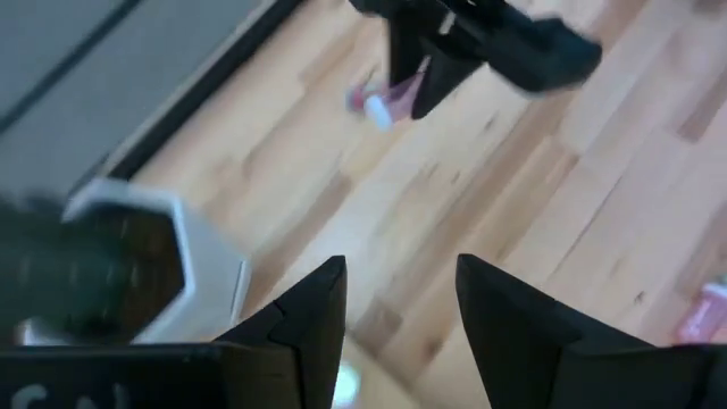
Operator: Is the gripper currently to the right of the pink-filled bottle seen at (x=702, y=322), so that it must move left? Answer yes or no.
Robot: no
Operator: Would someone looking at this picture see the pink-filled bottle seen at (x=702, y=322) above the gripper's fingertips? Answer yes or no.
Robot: no
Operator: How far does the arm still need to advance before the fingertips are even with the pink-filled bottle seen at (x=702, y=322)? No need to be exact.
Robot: 7 in
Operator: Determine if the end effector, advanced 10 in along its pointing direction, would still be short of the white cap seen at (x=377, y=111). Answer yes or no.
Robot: no
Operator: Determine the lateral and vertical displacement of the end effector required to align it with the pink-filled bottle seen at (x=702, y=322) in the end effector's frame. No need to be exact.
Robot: right 12 in, down 6 in
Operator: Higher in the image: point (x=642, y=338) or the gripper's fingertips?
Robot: the gripper's fingertips
